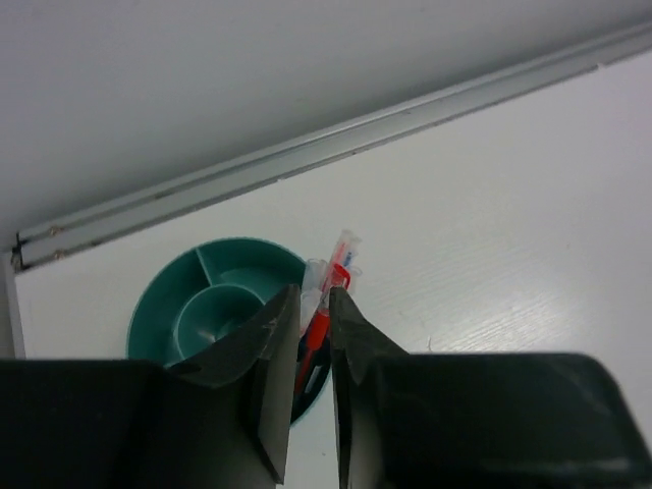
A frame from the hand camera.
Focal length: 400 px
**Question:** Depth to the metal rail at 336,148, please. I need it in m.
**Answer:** I'd estimate 0.459 m.

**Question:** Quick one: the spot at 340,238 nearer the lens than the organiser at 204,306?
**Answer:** no

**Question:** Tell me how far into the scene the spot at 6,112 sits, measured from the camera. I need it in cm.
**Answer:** Around 32.2 cm.

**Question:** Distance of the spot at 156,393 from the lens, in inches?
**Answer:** It's about 1.6 in away.

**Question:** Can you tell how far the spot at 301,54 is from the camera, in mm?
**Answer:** 388 mm from the camera.

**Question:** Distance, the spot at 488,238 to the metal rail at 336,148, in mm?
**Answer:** Roughly 194 mm in a straight line.

